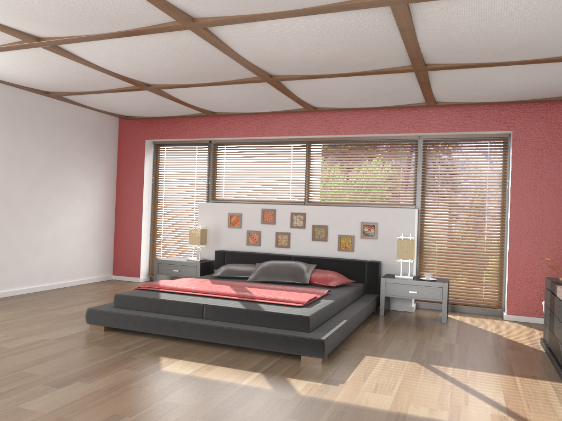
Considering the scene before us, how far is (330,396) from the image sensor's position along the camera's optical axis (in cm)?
292

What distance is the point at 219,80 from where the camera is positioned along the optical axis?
4.77m

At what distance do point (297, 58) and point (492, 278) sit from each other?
3522 millimetres

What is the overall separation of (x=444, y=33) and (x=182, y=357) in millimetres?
2942

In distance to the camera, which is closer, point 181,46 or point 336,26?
point 336,26

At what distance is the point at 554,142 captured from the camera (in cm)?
525

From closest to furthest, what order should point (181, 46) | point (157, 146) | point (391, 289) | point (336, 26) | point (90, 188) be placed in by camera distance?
point (336, 26)
point (181, 46)
point (391, 289)
point (90, 188)
point (157, 146)

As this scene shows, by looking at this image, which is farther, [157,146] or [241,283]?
[157,146]

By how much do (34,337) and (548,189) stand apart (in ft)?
17.1

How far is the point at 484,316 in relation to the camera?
557 centimetres

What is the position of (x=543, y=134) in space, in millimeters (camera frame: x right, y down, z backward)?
(2851, -833, -5294)

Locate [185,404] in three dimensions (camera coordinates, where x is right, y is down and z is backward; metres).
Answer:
(-0.53, 1.08, -2.71)

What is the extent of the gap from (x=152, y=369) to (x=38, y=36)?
8.79ft

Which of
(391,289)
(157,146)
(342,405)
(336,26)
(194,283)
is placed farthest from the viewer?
(157,146)

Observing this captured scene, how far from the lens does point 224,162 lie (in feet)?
22.6

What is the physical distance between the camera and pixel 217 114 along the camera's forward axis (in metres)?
6.41

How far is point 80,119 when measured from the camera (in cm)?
664

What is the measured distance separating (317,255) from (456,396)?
3206 mm

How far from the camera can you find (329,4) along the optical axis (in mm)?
2966

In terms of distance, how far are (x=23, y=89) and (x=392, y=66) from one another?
403cm

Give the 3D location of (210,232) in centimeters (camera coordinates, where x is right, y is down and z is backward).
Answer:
(-96, 30, -664)

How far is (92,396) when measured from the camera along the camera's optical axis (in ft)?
9.12

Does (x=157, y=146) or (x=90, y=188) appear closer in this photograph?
(x=90, y=188)
